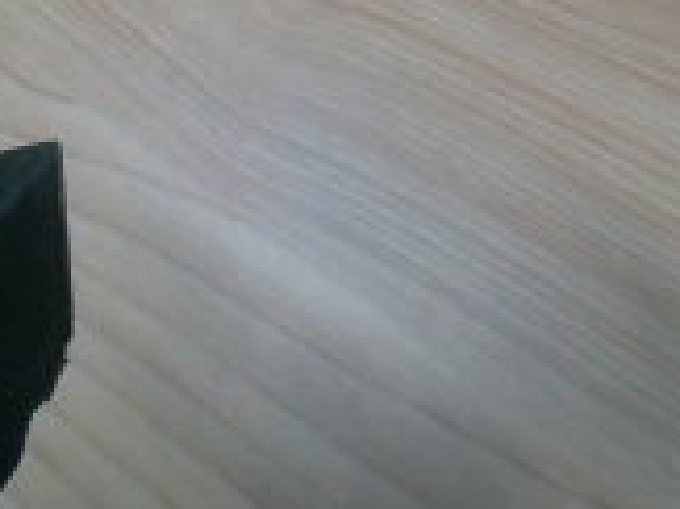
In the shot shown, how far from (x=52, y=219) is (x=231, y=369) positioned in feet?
0.183

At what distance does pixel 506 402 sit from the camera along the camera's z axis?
0.140 m

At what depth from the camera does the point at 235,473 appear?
0.135 m

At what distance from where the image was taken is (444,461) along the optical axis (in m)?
0.136

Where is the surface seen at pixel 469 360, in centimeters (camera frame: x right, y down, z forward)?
(2.0, 1.6, 14.3)

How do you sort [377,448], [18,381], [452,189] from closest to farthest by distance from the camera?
[18,381], [377,448], [452,189]

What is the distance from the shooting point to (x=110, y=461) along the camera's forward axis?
136mm

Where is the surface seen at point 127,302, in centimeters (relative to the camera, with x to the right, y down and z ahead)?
(-3.5, 0.8, 14.8)

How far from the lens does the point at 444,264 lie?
15.1 cm

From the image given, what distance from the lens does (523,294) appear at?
148 millimetres

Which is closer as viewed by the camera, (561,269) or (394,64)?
(561,269)

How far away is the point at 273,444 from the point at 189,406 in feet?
0.046

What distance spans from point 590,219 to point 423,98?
1.48 inches

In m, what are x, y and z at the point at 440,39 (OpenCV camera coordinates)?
(0.019, -0.042, 0.174)

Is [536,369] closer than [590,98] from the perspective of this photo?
Yes

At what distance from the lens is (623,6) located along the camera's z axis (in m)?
0.178

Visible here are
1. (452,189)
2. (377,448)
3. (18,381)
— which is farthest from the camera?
(452,189)

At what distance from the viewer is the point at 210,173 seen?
160mm

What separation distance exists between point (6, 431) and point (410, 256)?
0.081m

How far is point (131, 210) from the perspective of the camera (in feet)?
0.513

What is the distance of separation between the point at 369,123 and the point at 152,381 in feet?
0.196
